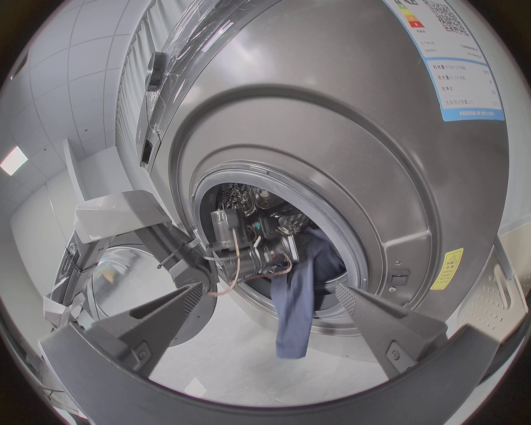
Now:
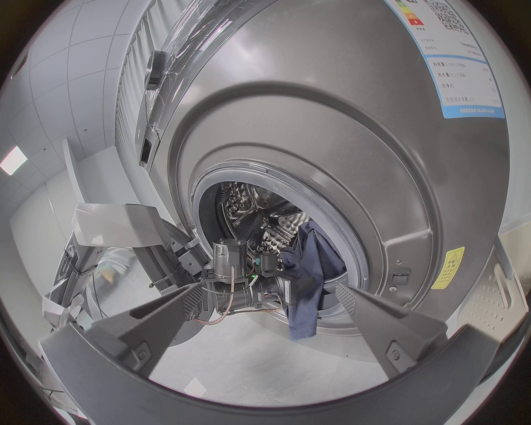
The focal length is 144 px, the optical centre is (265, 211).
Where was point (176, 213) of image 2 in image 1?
[177, 213]
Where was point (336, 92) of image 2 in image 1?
[335, 95]
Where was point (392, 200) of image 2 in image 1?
[391, 201]
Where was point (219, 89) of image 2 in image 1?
[220, 91]
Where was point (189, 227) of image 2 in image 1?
[189, 228]
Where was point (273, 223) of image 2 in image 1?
[274, 223]
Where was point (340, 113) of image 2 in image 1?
[340, 116]
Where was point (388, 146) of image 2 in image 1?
[387, 148]
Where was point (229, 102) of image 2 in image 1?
[229, 104]
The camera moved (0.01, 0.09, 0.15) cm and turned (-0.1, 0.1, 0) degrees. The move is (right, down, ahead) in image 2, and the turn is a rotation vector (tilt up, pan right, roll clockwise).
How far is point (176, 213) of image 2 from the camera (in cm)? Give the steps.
Match in image 1: (177, 213)
Lens distortion: too large to triangulate
Depth: about 32.5 cm
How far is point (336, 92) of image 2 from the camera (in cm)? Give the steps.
Match in image 1: (335, 95)
Lens distortion: too large to triangulate
Depth: about 6.6 cm
